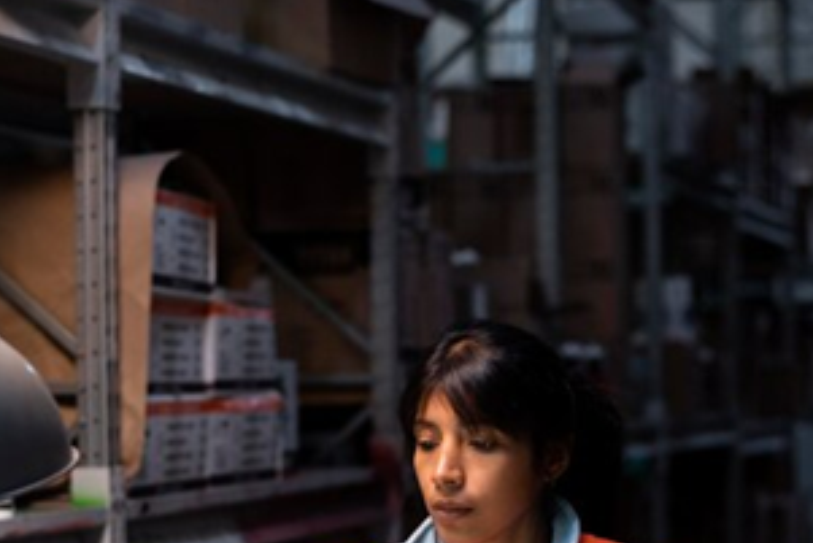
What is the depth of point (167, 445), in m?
4.07
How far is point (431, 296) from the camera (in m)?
5.30
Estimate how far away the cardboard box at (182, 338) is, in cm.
409.0
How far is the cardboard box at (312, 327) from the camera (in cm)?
515.2
